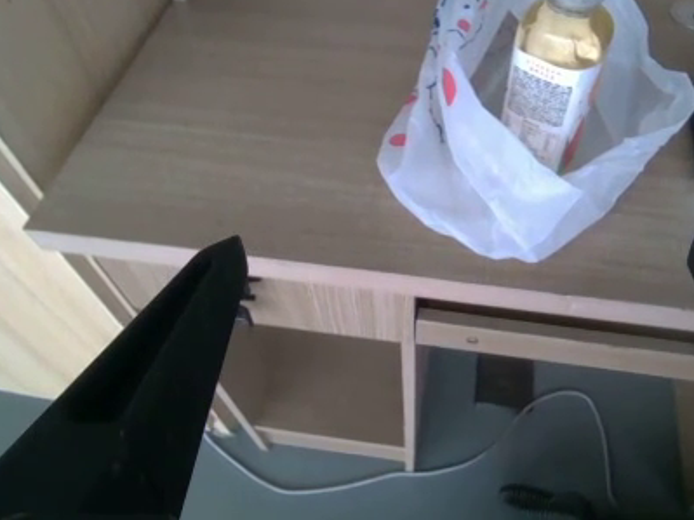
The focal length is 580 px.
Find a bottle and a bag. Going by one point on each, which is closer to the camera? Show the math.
Bottle: at (564, 32), depth ≈ 36.2 cm
Bag: at (468, 180), depth ≈ 40.3 cm
Depths: 36.2 < 40.3
Closer to the camera: bottle
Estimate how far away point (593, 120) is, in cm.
49.5
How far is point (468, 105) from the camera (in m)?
0.37
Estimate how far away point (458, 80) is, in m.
0.38
